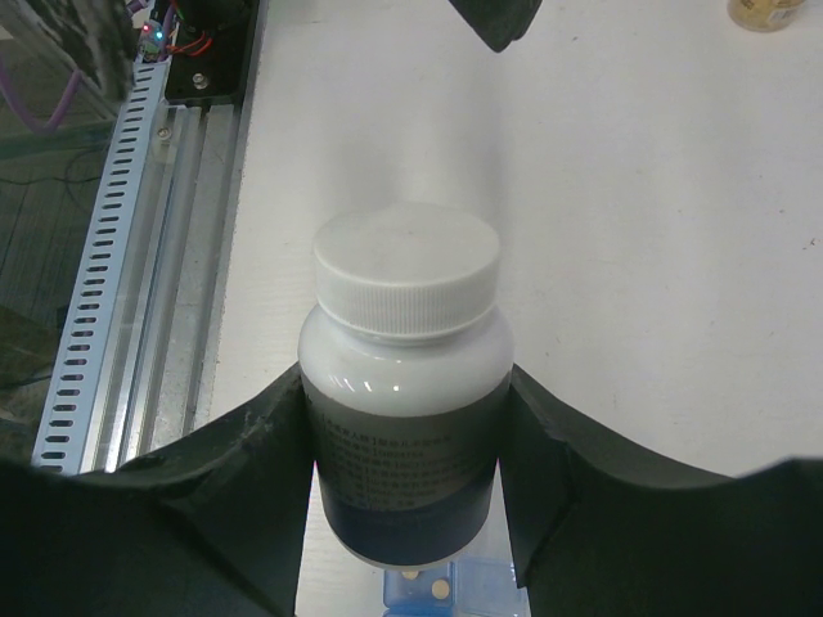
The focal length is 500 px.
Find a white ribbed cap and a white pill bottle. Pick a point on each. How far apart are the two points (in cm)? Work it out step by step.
White ribbed cap: pixel (406, 270), depth ≈ 9.4 cm
White pill bottle: pixel (406, 352), depth ≈ 9.9 cm
Difference in the image plane ≈ 1.6 cm
Depth difference = 9.9 - 9.4 = 0.5 cm
Distance = √(difference in the image plane² + depth difference²) = √(1.6² + 0.5²) = 1.7 cm
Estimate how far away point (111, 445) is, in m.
0.342
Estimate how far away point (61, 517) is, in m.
0.043
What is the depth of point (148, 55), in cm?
45.9
